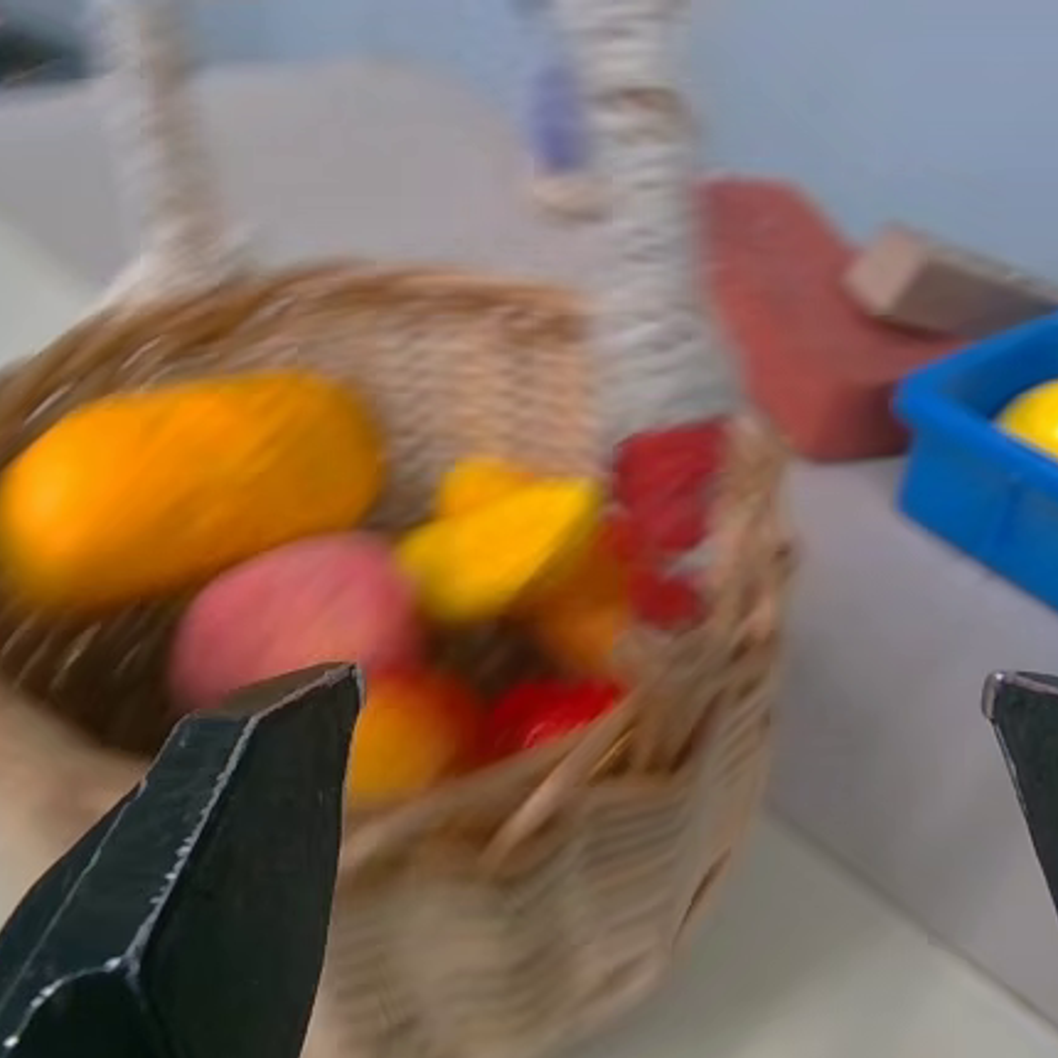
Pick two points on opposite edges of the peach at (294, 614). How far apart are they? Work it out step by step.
Actual span ≈ 5.7 cm
Opposite edges: (175, 639), (412, 591)
Apparent span = √((412 − 175)² + (639 − 591)²) = 242 px
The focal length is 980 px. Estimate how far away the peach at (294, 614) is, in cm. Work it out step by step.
Depth = focal length × actual span ÷ apparent span = 980 × 5.7 ÷ 242 = 23.1 cm
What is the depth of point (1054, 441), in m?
0.381
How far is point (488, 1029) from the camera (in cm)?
18.3
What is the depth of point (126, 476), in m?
0.217
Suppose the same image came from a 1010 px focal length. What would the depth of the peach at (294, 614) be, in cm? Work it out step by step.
Depth = focal length × actual span ÷ apparent span = 1010 × 5.7 ÷ 242 = 23.8 cm
